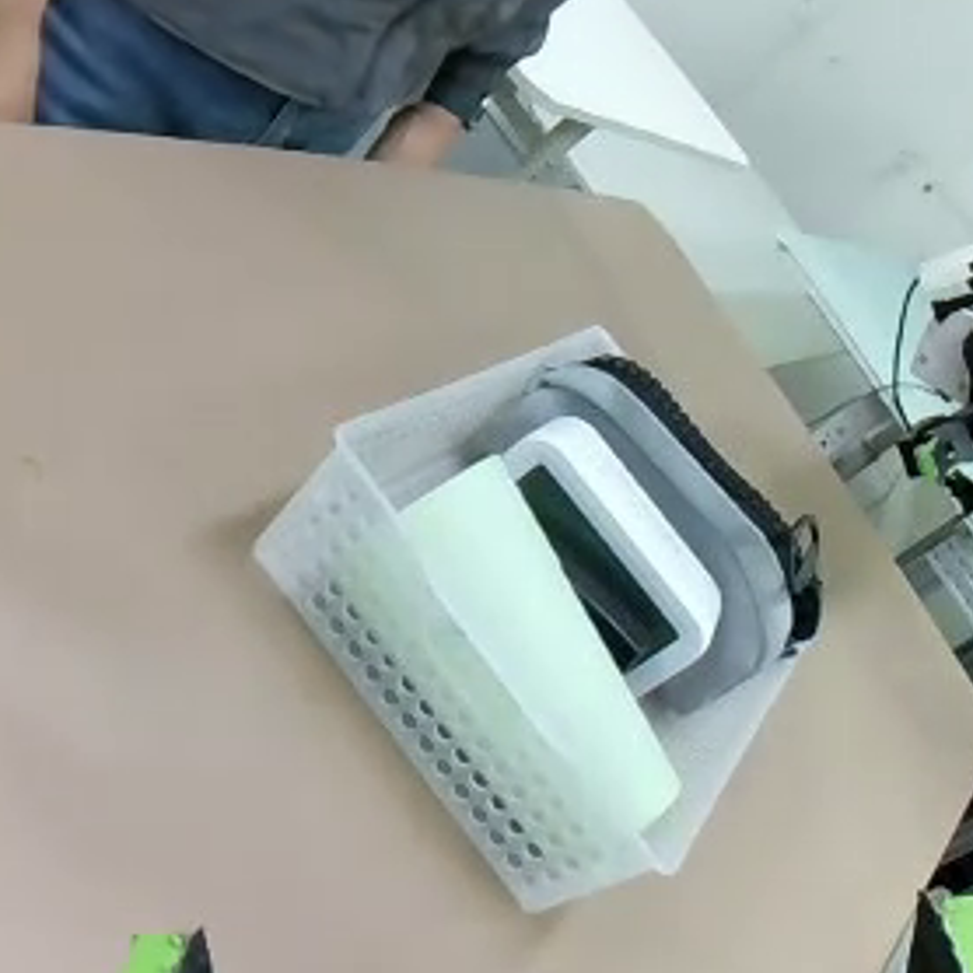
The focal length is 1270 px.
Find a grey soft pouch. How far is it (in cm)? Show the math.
Pixel: (757, 558)
Edges: (569, 366), (767, 663)
Apparent size = √((767 - 569)² + (663 - 366)²) = 357 px
Real size ≈ 18.1 cm
Depth = focal length × real size / apparent size = 1270 × 18.1 / 357 = 64.4 cm
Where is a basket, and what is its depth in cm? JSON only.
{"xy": [337, 551], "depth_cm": 49.9}
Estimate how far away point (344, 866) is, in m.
0.460
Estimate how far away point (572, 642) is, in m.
0.521
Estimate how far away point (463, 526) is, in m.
0.512
